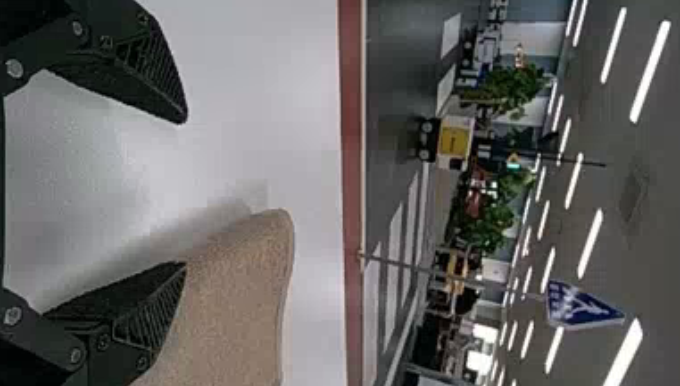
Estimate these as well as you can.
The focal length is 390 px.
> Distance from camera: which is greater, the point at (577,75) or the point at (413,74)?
The point at (577,75).
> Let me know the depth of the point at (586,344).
About 5.24 m.
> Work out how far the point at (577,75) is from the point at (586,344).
About 6.85 m.
